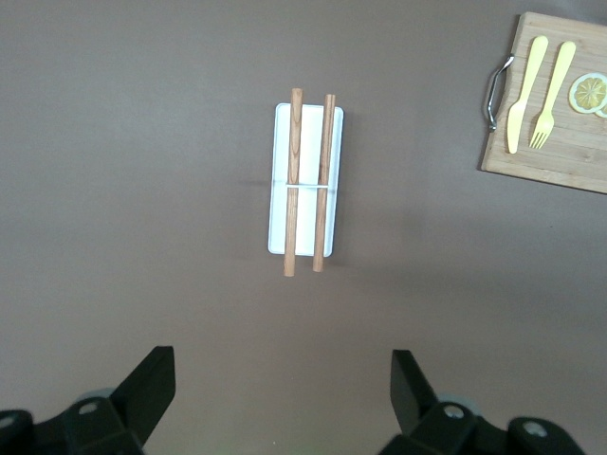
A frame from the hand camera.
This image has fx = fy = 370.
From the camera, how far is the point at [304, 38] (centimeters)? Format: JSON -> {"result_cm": 56.1}
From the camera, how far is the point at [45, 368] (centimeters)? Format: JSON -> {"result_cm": 64.8}
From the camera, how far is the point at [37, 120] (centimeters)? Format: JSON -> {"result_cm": 57.7}
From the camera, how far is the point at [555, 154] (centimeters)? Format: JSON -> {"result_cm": 58.3}
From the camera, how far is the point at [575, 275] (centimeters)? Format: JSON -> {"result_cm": 63.0}
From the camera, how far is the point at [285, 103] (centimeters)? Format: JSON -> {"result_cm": 57.2}
